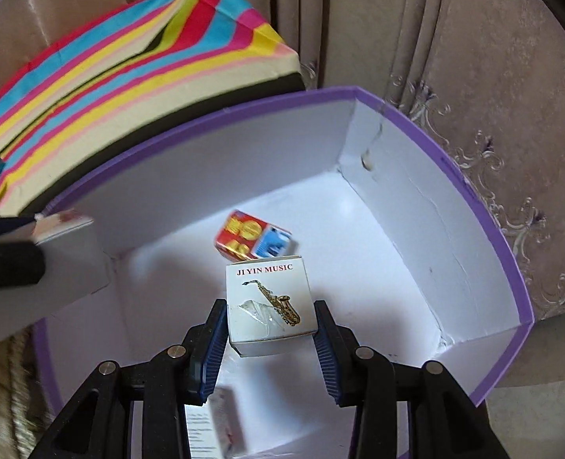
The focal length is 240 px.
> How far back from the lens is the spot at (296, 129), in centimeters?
20.9 centimeters, roughly.
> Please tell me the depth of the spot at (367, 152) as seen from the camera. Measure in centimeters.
The spot at (367, 152) sits about 23.4 centimeters away.
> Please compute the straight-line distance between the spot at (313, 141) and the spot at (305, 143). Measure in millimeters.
That's roughly 10 millimeters.
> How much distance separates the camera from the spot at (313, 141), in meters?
0.232 meters from the camera.
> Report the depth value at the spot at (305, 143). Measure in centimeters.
I'd estimate 22.9 centimeters.
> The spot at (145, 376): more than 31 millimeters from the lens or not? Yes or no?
Yes
